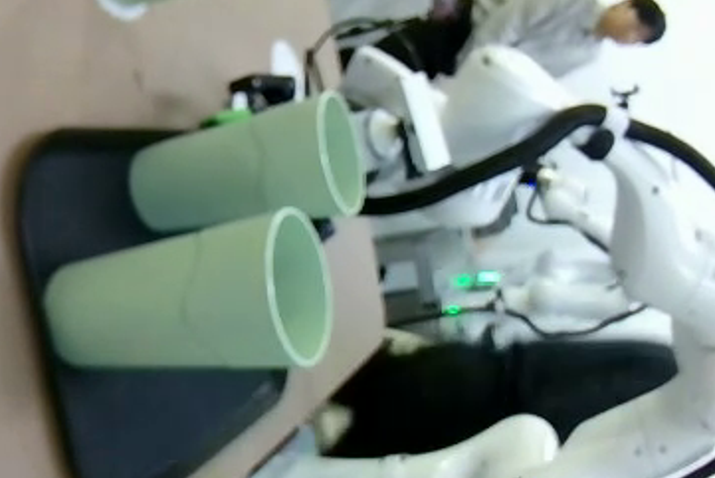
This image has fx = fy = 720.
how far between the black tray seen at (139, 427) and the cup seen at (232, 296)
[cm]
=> 18.8 cm.
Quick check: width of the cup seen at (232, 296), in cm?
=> 7.2 cm.
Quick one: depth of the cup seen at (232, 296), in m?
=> 0.365 m.
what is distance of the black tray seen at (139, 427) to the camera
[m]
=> 0.505 m.
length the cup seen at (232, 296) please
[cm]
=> 17.0 cm.
